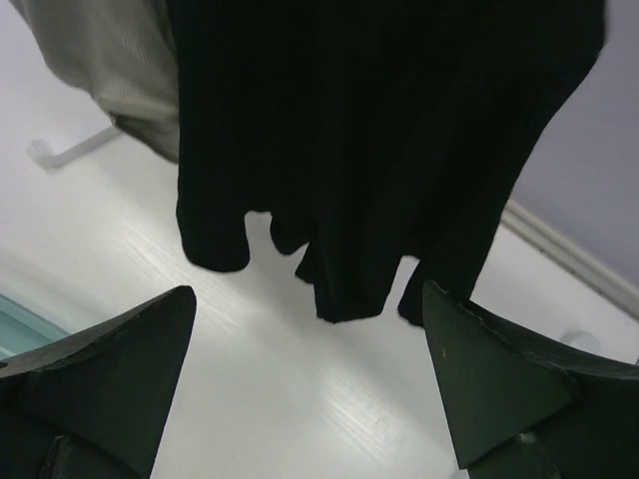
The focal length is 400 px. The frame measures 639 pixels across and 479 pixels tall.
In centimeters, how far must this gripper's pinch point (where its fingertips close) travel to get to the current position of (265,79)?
9.5

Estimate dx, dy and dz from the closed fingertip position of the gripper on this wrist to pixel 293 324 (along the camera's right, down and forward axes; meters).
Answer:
(-0.027, 0.073, 0.293)

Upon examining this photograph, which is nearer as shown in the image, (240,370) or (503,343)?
(503,343)

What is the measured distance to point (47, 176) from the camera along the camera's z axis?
1.565ft

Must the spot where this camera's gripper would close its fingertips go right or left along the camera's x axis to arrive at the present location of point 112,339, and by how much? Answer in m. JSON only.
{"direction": "left", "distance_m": 0.044}

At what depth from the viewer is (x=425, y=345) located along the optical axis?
0.446 metres

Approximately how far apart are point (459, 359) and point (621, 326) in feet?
1.628

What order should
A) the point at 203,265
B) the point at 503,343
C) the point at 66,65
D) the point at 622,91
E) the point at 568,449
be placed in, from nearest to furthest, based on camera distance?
the point at 568,449 → the point at 503,343 → the point at 66,65 → the point at 203,265 → the point at 622,91

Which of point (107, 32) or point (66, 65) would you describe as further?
point (66, 65)

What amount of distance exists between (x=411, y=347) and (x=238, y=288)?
8.17 inches

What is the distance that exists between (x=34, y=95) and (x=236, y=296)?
386 millimetres

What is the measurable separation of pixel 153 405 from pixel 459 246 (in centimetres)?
14.4

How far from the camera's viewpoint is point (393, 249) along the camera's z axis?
0.749ft

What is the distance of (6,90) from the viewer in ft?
1.683

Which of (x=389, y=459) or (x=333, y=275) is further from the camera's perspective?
(x=389, y=459)

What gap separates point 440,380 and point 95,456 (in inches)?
3.82

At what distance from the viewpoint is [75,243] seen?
17.79 inches

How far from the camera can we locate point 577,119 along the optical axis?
15.48 inches

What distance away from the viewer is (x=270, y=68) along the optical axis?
0.553ft

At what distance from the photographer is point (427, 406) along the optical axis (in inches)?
16.70

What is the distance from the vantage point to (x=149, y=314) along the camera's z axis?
11.0 cm

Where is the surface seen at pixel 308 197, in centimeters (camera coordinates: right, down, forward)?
(-0.8, -2.5, 22.0)

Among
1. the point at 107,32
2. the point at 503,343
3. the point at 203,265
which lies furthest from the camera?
the point at 203,265

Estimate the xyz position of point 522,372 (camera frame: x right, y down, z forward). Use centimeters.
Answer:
(3.9, 2.5, 7.5)

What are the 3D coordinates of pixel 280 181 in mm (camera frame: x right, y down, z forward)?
(-23, -34, 217)

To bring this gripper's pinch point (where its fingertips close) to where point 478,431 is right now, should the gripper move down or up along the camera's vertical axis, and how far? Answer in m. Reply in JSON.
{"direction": "down", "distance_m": 0.028}

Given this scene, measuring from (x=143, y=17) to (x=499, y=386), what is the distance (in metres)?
0.191
